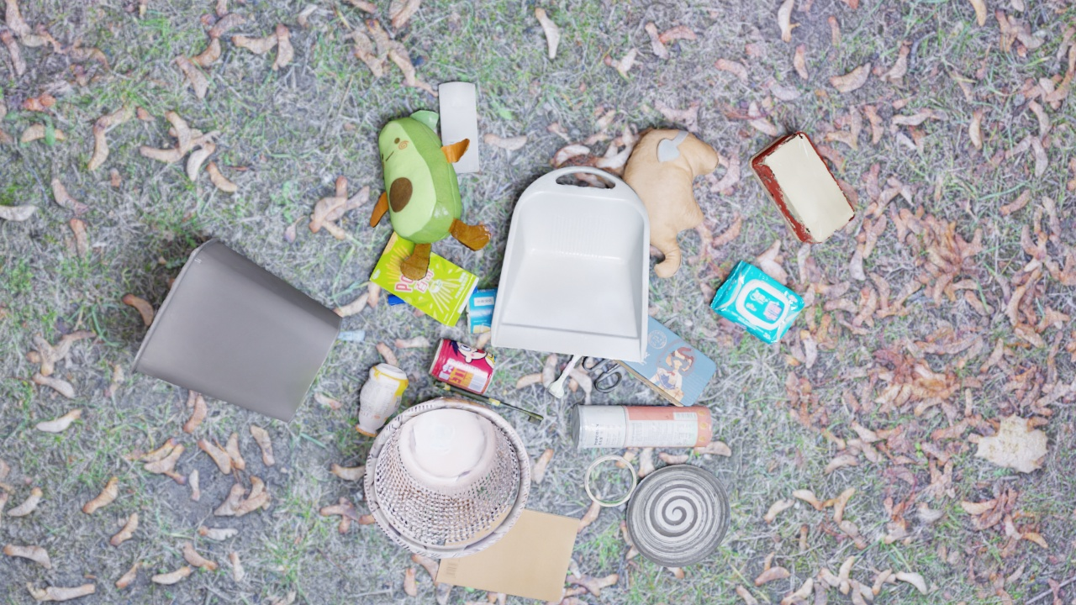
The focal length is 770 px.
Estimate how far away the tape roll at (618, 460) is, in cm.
126.9
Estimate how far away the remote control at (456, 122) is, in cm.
117.1
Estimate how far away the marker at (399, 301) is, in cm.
116.9
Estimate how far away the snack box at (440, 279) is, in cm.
115.2
